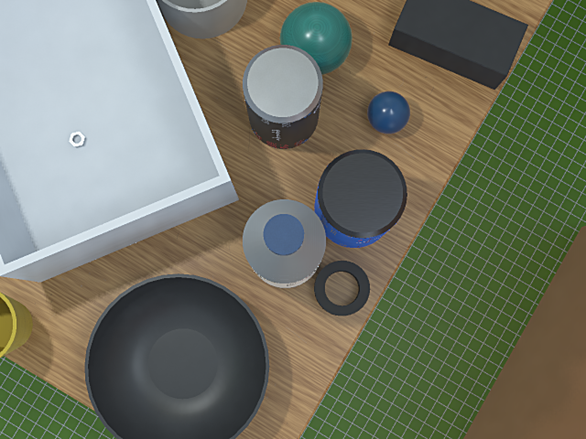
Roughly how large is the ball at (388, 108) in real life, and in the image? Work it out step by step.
Physical size: about 3.8 cm
Endpoints: (388, 91), (388, 133)
Size in pixels = 133 - 91 = 42 px
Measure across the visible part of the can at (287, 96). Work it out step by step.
Physical size: about 6.2 cm
Endpoints: (244, 96), (320, 96)
Size in pixels = 320 - 244 = 76 px
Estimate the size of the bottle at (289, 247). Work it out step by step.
Physical size: about 6.7 cm
Endpoints: (254, 212), (314, 272)
Size in pixels = sqrt((314 - 254)^2 + (272 - 212)^2) = 85 px
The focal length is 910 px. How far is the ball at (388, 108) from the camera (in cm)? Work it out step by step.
Depth = focal length * physical size / size in pixels = 910 * 3.8 / 42 = 82.3 cm
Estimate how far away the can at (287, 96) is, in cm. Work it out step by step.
Depth = focal length * physical size / size in pixels = 910 * 6.2 / 76 = 74.2 cm
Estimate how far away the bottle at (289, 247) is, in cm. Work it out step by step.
Depth = focal length * physical size / size in pixels = 910 * 6.7 / 85 = 71.7 cm
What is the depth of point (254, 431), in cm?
82.9
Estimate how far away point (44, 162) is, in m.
0.853
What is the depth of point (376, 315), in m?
1.780
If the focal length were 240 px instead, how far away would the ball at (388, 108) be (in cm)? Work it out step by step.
Depth = focal length * physical size / size in pixels = 240 * 3.8 / 42 = 21.7 cm
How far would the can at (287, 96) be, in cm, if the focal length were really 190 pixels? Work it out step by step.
Depth = focal length * physical size / size in pixels = 190 * 6.2 / 76 = 15.5 cm
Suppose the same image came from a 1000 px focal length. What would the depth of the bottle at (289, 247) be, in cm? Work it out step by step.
Depth = focal length * physical size / size in pixels = 1000 * 6.7 / 85 = 78.8 cm
